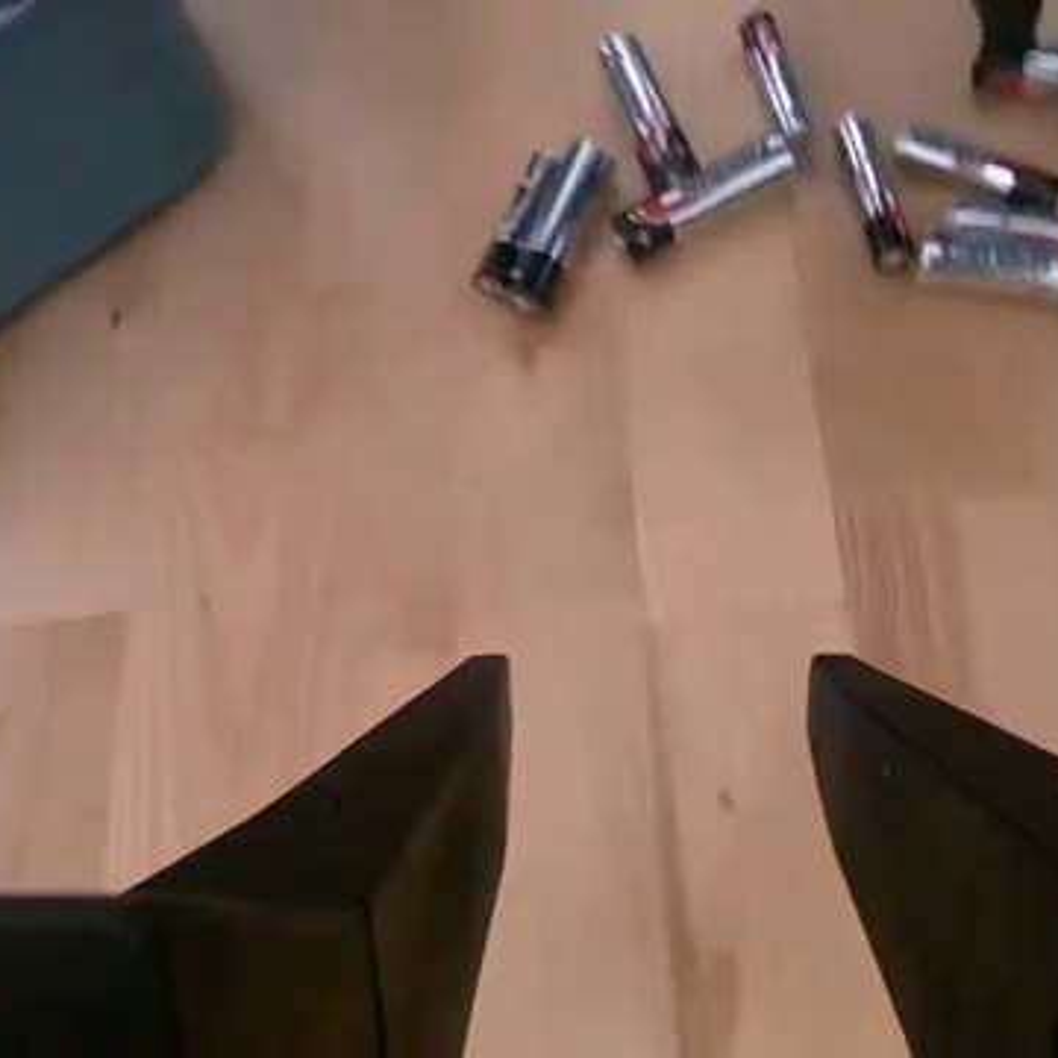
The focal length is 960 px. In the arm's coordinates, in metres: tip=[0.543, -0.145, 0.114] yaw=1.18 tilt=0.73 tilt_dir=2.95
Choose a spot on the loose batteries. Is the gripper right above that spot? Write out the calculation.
Loose batteries: at (874, 195)
Spot straight below the gripper: (718, 799)
Offset right in the image ≈ 0.047 m
Offset up in the image ≈ 0.146 m
Image right, in the arm's axes = (cos(yaw), sin(yaw)) = (cos(1.18), sin(1.18)) = (0.381, 0.925)
Image up, in the arm's axes = (-sin(yaw), cos(yaw)) = (-0.925, 0.381)
Move = offset right * image right + offset up * image up = 0.047 * (0.381, 0.925) + 0.146 * (-0.925, 0.381) = (-0.117, 0.099) m
Goal = tip + move = (0.543, -0.145) + (-0.117, 0.099) = (0.426, -0.046) m
Length of the move = sqrt((-0.117)^2 + 0.099^2) = 0.153 m
Lined up (within 0.02 m)? 0.153 >= 0.02, so no
